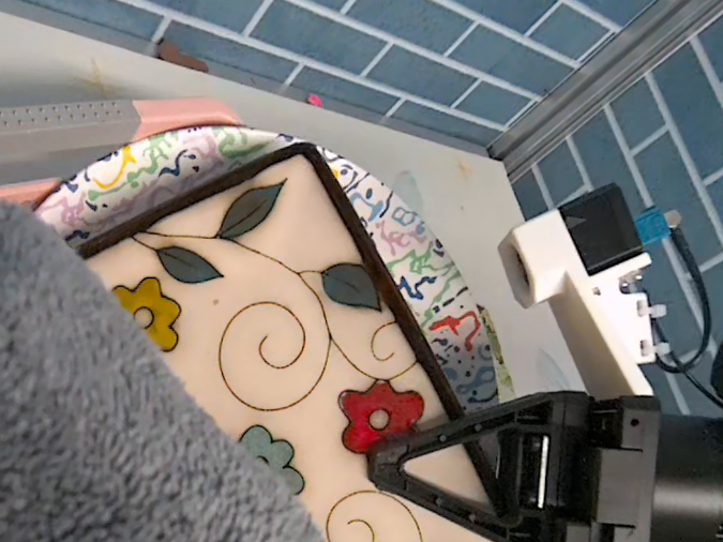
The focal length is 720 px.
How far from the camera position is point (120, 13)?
0.500m

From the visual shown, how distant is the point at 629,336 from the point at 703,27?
492 millimetres

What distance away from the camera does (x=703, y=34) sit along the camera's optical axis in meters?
0.719

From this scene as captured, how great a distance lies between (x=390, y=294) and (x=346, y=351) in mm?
35

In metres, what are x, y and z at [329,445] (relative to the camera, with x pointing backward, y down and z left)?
(-0.319, 0.075, 0.016)

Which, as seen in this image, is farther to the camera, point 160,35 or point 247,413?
point 160,35

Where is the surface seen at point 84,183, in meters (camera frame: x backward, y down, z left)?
(-0.314, -0.034, 0.123)

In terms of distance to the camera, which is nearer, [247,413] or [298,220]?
[247,413]

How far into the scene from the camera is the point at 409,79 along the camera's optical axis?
0.675 metres

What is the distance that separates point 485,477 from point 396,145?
393 millimetres

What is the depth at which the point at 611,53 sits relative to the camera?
29.45 inches

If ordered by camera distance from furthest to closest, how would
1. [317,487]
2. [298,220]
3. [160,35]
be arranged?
1. [160,35]
2. [298,220]
3. [317,487]

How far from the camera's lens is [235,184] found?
0.345 meters

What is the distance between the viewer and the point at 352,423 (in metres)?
0.326

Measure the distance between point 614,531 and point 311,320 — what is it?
0.152m

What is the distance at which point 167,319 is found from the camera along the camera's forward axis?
0.310 m

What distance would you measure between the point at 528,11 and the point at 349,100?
153mm

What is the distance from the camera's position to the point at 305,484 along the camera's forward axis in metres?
0.309

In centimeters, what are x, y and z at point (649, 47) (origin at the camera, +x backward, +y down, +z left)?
(-73.0, -16.9, -24.1)

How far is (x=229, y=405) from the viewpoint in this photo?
31.0 cm

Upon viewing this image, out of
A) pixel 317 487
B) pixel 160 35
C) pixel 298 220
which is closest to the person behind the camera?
pixel 317 487

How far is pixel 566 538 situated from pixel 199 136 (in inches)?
9.03
